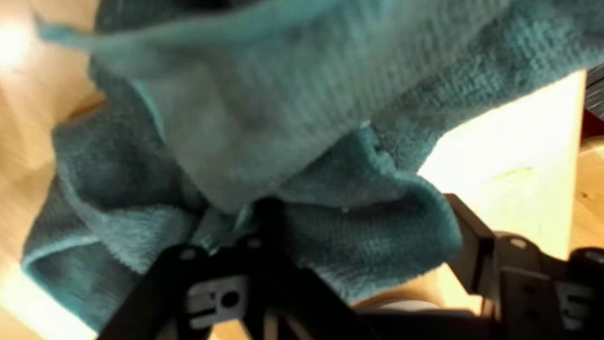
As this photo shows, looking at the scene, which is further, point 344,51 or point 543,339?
point 344,51

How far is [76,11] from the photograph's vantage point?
0.421 ft

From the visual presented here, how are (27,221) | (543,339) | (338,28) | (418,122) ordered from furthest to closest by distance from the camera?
(27,221) > (418,122) > (338,28) > (543,339)

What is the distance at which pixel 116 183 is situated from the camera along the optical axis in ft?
0.475

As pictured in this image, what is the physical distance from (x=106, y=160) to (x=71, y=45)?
0.040m

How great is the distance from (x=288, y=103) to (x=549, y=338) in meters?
0.076

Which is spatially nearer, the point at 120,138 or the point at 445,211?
the point at 445,211

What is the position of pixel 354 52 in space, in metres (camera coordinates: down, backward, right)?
(-0.029, -0.102, 0.013)

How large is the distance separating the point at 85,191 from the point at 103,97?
0.113ft

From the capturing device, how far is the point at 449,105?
0.450 ft

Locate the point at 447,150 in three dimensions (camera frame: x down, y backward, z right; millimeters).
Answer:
(-9, -186, 65)

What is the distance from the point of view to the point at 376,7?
0.098m

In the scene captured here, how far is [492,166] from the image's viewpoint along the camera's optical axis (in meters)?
0.195

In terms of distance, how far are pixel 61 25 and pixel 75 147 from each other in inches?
1.63

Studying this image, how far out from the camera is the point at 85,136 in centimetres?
14.4

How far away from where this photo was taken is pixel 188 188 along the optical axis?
0.477ft

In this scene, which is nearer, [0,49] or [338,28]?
[338,28]

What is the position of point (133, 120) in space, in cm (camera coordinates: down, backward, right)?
(-1.8, -14.2, -6.0)

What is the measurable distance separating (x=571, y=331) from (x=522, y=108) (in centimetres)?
9.6

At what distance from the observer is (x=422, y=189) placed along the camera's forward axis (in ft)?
0.405

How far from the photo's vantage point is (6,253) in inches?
7.08

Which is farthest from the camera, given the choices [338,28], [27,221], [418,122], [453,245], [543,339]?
[27,221]

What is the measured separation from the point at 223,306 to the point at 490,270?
0.082 meters
